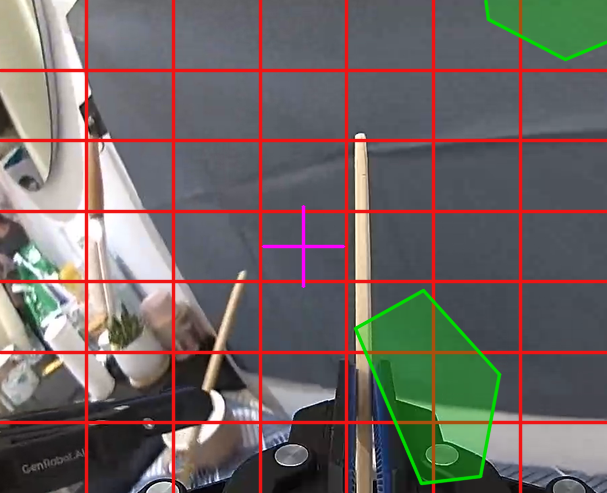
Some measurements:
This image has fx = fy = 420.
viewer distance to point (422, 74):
262 millimetres.
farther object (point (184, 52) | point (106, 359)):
Point (106, 359).
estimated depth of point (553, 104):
220 millimetres.
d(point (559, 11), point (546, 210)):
141 millimetres.
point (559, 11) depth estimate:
187 millimetres.
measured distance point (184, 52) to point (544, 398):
503 millimetres.
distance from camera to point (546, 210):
259 millimetres.
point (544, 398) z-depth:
351 millimetres.
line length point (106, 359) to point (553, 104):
771 millimetres.
